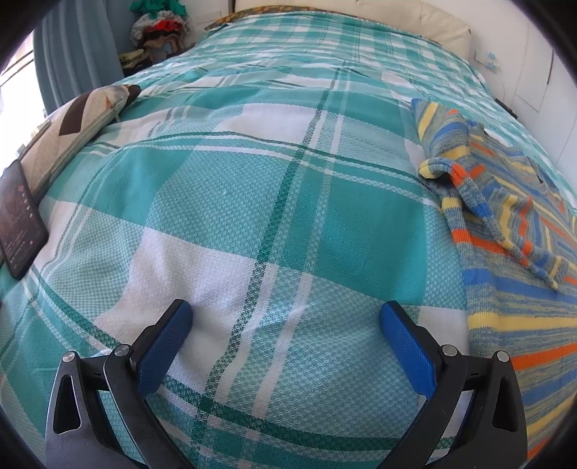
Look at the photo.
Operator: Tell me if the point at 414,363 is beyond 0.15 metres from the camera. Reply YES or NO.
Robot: NO.
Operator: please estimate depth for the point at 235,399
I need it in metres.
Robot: 0.065 metres.
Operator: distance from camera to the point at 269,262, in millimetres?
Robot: 96 millimetres.
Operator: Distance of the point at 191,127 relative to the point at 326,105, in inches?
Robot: 5.3 inches.
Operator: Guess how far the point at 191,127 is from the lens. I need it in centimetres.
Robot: 17.4 centimetres.
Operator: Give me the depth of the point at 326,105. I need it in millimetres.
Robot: 194 millimetres.
